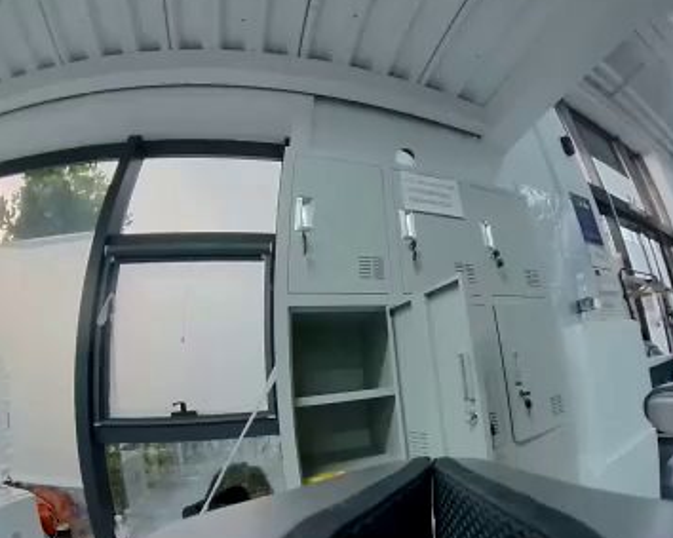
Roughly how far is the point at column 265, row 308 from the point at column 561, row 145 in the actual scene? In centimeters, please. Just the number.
289
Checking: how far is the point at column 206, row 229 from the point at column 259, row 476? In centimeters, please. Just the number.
128
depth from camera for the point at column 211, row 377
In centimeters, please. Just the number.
124
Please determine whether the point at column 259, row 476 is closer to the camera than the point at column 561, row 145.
Yes
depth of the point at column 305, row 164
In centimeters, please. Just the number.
85
